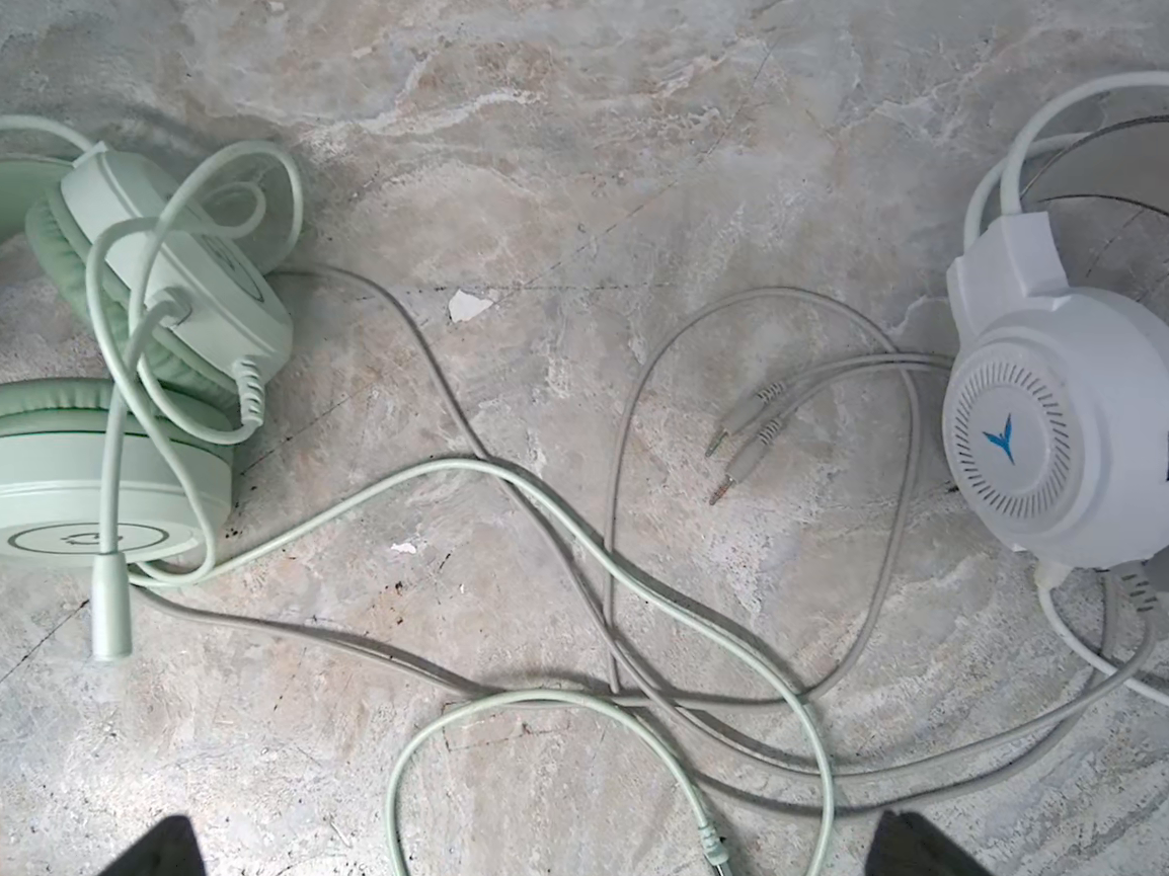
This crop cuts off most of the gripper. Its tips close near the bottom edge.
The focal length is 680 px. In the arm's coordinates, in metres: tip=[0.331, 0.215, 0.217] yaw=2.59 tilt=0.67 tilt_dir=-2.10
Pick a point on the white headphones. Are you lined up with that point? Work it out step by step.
White headphones: pixel (1078, 431)
Where the gripper would land if it went straight down: (536, 689)
Gap right in the image ≈ 0.185 m
Gap up in the image ≈ 0.085 m
Image right, in the arm's axes = (cos(yaw), sin(yaw)) = (cos(2.59), sin(2.59)) = (-0.852, 0.524)
Image up, in the arm's axes = (-sin(yaw), cos(yaw)) = (-0.524, -0.852)
Move = gap right × image right + gap up × image up = 0.185 × (-0.852, 0.524) + 0.085 × (-0.524, -0.852) = (-0.202, 0.025) m
New position = tip + move = (0.331, 0.215) + (-0.202, 0.025) = (0.129, 0.240) m
Length of the move = √((-0.202)² + 0.025²) = 0.204 m
Lined up (within 0.02 m)? 0.204 ≥ 0.02, so no
